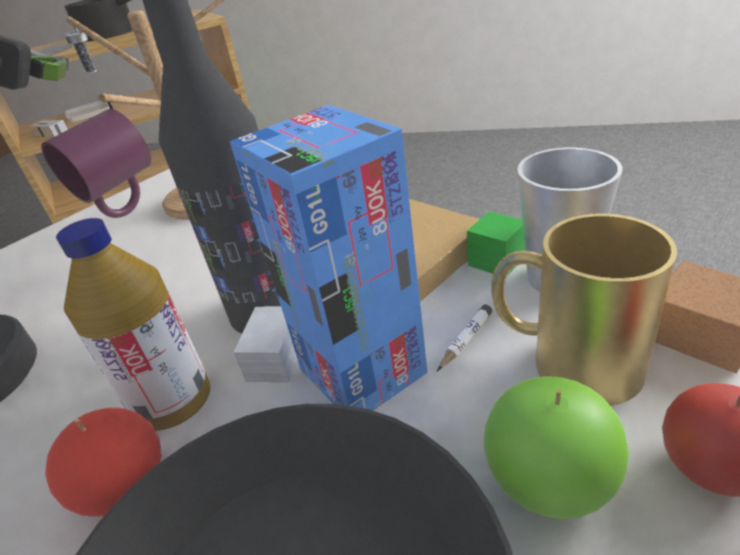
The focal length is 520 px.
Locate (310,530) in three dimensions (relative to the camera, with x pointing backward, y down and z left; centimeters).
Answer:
(-32.5, 15.7, 3.7)

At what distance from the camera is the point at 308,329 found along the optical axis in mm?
371

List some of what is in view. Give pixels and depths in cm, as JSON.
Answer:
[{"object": "mug", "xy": [99, 159], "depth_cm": 51.9}, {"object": "box", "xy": [339, 249], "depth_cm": 31.1}, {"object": "bolt", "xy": [81, 50], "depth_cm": 69.3}]

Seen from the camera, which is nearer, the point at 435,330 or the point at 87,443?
the point at 87,443

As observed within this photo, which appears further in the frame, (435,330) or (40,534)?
(435,330)

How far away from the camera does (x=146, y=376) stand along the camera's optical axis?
0.38 meters

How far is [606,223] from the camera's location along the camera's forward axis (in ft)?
1.21

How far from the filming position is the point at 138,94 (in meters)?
1.78

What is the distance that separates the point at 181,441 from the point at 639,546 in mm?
315

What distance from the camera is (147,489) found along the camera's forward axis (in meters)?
0.32

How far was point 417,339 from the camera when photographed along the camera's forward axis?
1.293 ft

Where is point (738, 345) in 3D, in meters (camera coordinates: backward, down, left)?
(-0.366, 0.048, -0.258)

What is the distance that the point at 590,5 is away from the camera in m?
2.29

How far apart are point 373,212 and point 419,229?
9.25 inches

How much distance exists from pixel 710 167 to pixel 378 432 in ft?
7.52

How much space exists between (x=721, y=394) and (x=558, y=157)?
240 mm

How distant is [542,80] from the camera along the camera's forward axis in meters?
2.52
